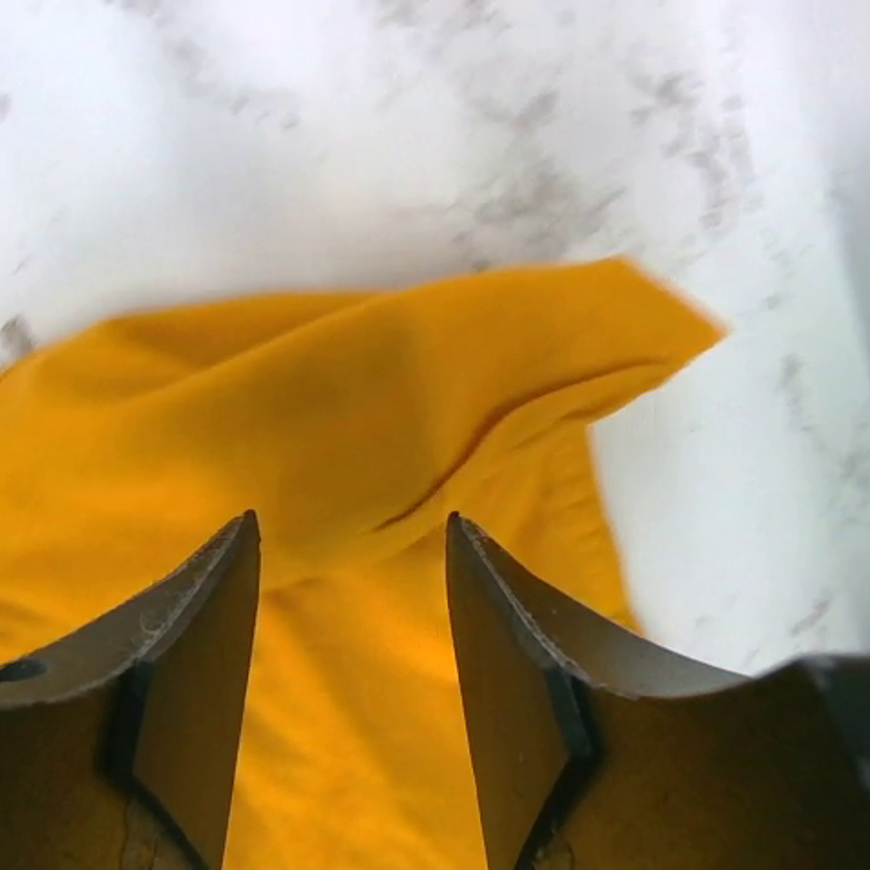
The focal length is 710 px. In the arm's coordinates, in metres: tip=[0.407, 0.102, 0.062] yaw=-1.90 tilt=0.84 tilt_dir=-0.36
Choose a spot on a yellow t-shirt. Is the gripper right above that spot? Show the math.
Yellow t-shirt: at (350, 415)
Where the gripper would land: (348, 517)
Offset right in the image ≈ 0.001 m
Offset up in the image ≈ 0.025 m
Image right, in the arm's axes = (cos(yaw), sin(yaw)) = (cos(-1.90), sin(-1.90)) = (-0.323, -0.946)
Image up, in the arm's axes = (-sin(yaw), cos(yaw)) = (0.946, -0.323)
Move = offset right × image right + offset up × image up = 0.001 × (-0.323, -0.946) + 0.025 × (0.946, -0.323) = (0.023, -0.009) m
Goal = tip + move = (0.407, 0.102) + (0.023, -0.009) = (0.430, 0.093) m
Distance to move = √(0.023² + (-0.009)²) = 0.025 m
Lined up (within 0.02 m)? 0.025 ≥ 0.02, so no
